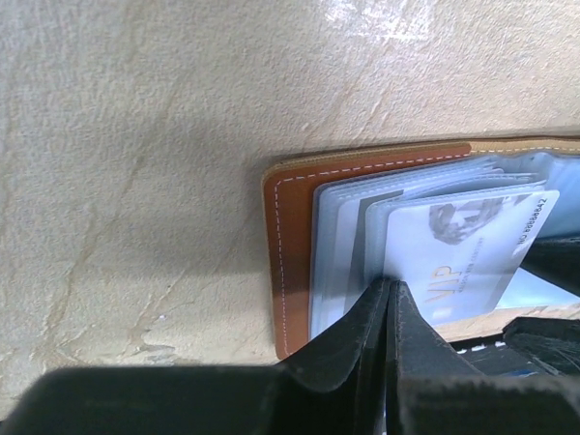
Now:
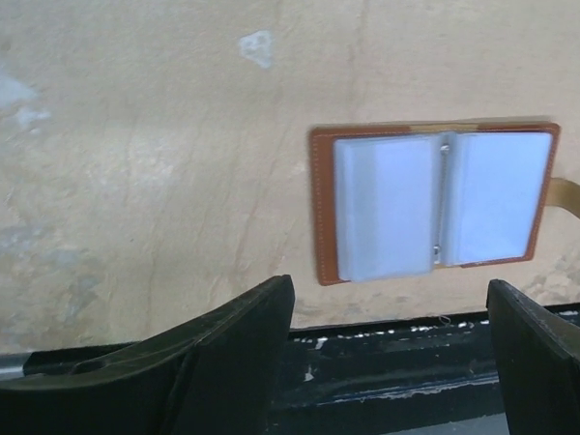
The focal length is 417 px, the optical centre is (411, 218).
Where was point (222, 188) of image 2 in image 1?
out of view
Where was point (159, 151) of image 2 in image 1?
out of view
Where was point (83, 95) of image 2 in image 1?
out of view
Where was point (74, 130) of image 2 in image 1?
out of view
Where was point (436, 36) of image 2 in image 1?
out of view
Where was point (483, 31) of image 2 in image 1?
out of view
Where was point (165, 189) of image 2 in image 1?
out of view
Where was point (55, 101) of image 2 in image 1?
out of view
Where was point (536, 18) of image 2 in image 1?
out of view
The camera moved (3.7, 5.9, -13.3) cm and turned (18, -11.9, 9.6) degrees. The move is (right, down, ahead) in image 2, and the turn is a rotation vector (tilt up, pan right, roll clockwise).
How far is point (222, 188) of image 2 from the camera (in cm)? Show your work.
Match in image 1: out of view, so can't triangulate
Depth ≈ 23.0 cm
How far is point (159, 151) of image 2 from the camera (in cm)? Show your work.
Match in image 1: out of view, so can't triangulate
Depth ≈ 21.2 cm
